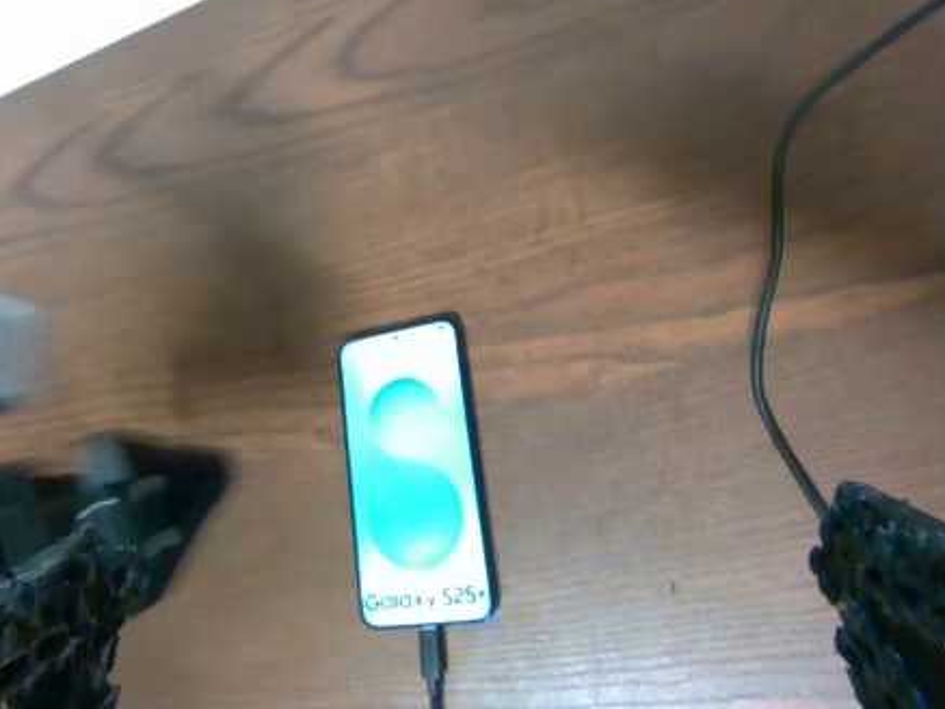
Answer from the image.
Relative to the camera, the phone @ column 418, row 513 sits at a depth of 37.1 cm.
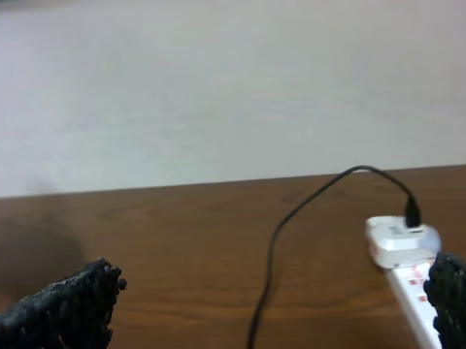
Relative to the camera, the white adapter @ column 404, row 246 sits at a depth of 32.9 cm.
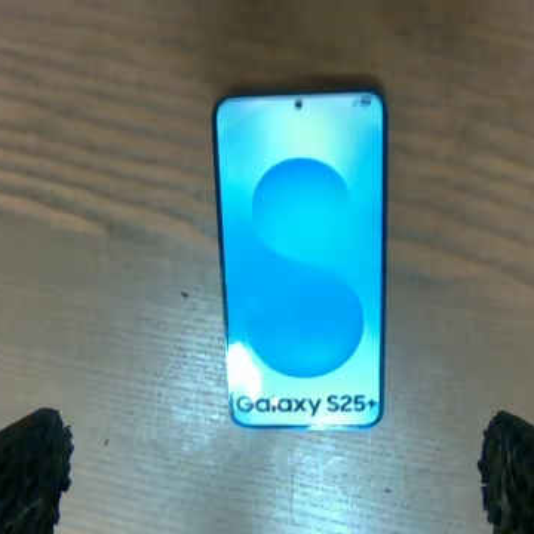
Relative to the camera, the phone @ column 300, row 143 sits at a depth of 20.7 cm.
